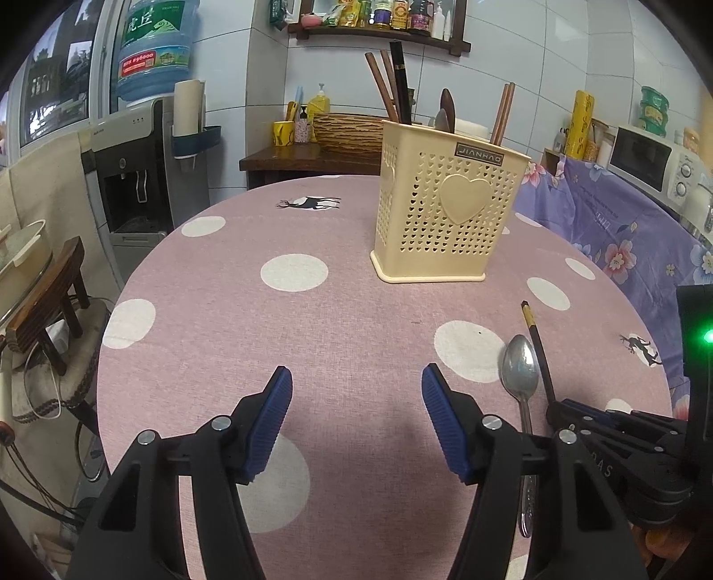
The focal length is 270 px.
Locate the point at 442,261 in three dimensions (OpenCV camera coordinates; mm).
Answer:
(89, -40, 275)

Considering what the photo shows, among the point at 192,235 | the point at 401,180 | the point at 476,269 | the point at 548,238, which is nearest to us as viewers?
the point at 401,180

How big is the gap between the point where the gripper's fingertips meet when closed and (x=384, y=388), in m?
0.062

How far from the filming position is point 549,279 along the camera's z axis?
0.328 m

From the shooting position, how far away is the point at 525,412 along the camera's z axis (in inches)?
6.51

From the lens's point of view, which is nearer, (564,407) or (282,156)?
(564,407)

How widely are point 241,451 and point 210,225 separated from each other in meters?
0.377

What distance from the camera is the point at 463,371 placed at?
0.198m

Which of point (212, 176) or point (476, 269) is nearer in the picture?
point (476, 269)

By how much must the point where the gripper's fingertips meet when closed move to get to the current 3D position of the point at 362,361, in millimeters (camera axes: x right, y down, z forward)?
(4, 11, 69)

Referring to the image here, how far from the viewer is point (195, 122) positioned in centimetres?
53.6

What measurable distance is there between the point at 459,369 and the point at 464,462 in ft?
0.487

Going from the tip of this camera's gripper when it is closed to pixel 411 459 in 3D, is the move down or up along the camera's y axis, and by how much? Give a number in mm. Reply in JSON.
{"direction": "down", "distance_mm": 62}

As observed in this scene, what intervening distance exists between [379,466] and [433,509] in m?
0.043

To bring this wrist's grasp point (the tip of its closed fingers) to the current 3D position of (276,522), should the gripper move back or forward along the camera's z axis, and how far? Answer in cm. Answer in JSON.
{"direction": "back", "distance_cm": 2.5}

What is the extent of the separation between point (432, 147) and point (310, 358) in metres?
0.191

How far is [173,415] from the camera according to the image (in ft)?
0.465

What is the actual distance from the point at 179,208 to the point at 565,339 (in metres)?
0.981

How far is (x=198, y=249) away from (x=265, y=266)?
0.353ft

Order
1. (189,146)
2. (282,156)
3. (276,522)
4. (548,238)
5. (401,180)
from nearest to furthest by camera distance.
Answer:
1. (276,522)
2. (401,180)
3. (548,238)
4. (189,146)
5. (282,156)

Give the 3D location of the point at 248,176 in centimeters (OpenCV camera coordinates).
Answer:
(-37.9, -42.9, 83.4)

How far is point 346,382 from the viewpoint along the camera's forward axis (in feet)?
0.603

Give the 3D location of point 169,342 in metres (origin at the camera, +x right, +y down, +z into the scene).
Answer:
(-0.157, 0.036, 0.188)

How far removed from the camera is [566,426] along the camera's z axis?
13.4 cm

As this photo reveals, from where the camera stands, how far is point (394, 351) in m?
0.210

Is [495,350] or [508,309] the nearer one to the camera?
[495,350]

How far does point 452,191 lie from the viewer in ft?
0.719
